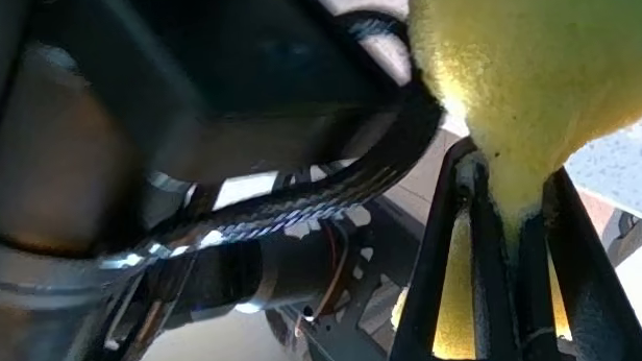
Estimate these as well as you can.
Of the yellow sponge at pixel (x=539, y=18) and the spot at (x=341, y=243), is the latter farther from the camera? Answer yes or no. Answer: yes
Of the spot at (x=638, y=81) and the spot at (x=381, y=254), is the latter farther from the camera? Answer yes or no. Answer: yes
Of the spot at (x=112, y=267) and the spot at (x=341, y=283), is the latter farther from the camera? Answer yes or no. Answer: yes
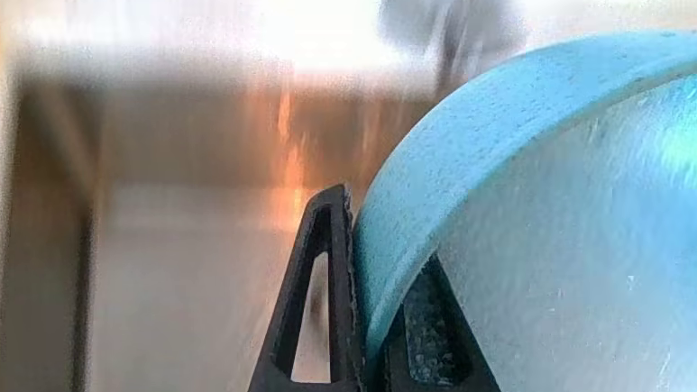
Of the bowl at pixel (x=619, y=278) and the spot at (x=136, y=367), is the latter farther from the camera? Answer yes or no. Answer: yes
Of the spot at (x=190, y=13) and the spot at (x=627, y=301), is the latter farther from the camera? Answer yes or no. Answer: no
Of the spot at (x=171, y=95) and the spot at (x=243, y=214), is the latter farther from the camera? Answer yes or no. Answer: yes
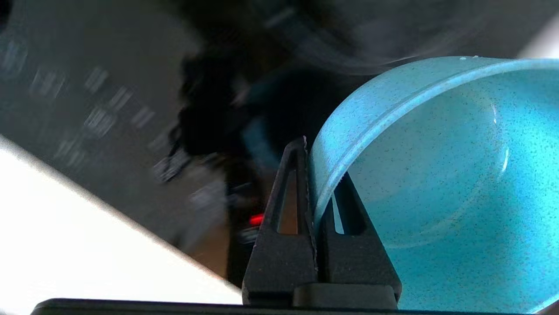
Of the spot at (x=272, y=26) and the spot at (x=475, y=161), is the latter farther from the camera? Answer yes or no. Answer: no
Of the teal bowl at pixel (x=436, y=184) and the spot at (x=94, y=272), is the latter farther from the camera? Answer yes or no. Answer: yes
